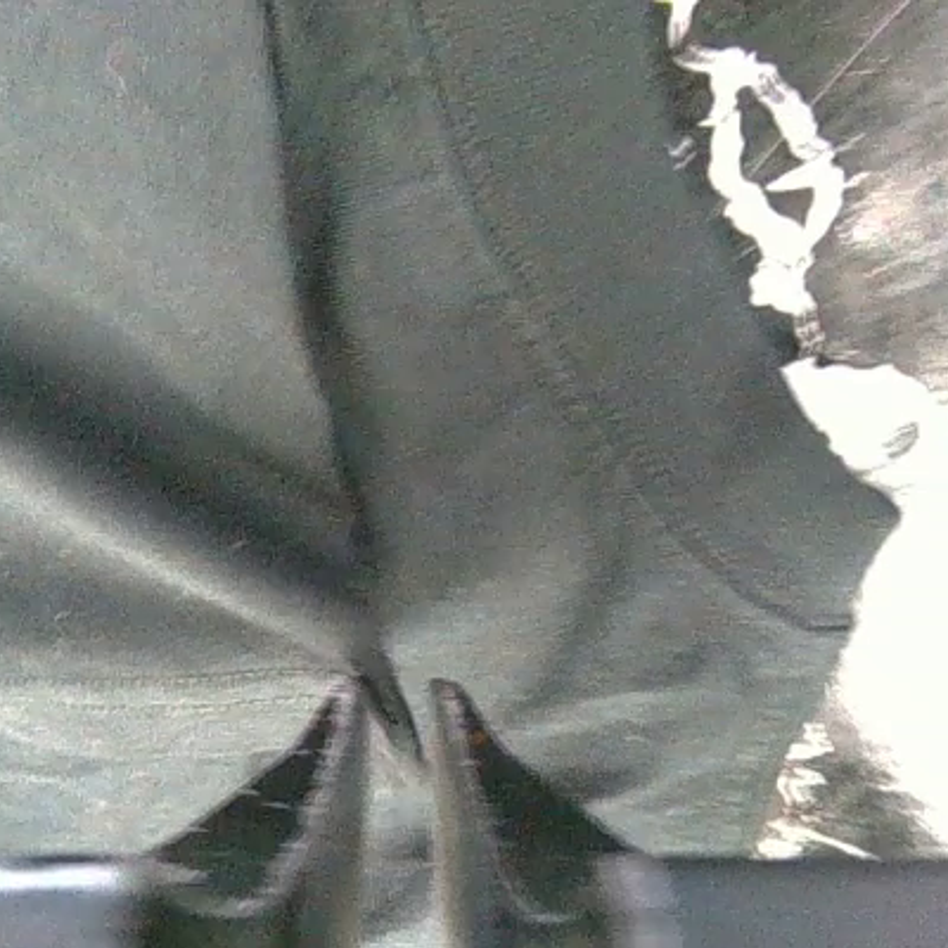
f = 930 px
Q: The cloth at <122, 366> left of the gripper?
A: Yes.
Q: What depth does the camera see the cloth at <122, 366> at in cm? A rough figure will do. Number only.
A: 16
